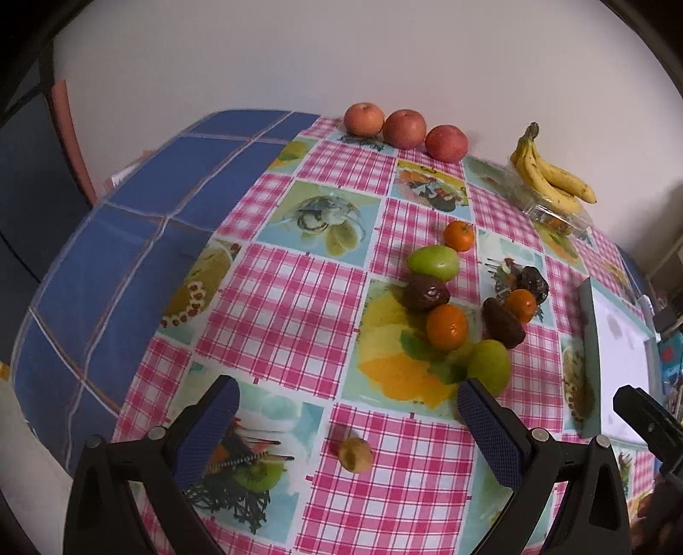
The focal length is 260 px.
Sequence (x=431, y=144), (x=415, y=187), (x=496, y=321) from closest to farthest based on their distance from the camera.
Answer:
(x=496, y=321), (x=415, y=187), (x=431, y=144)

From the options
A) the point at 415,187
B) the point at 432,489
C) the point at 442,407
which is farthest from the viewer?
the point at 415,187

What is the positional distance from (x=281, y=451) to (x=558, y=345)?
0.308m

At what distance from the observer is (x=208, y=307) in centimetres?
20.9

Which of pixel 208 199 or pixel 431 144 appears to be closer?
pixel 208 199

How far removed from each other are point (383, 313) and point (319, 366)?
0.074 m

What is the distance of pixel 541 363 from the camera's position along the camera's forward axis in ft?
0.714

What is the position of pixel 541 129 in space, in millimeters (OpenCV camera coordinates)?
(387, -338, 327)

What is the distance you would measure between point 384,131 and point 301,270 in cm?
31.8

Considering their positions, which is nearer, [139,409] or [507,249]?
[139,409]

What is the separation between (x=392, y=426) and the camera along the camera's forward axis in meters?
0.178

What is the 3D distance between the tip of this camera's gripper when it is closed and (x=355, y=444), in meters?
0.063

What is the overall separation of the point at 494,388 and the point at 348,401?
0.115 meters

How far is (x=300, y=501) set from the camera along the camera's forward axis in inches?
5.57

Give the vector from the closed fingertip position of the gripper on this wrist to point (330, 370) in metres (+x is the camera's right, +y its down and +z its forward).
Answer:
(-0.012, 0.019, 0.065)

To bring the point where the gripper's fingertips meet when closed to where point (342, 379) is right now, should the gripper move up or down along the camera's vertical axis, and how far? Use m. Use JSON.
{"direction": "down", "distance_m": 0.025}

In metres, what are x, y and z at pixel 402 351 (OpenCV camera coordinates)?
(0.047, 0.042, 0.211)

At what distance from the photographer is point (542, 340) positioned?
0.232 meters

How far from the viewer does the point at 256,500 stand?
0.137m

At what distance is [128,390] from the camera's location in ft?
0.516

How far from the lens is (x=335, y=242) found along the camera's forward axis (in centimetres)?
26.3

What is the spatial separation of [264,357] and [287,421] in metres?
0.053

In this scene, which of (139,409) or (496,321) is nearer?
(139,409)

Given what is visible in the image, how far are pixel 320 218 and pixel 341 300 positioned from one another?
0.106 meters

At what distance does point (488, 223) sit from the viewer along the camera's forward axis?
309 mm

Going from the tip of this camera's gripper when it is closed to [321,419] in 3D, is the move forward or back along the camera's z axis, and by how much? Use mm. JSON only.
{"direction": "forward", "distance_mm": 46}

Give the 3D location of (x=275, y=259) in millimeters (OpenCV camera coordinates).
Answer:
(-68, -39, 243)
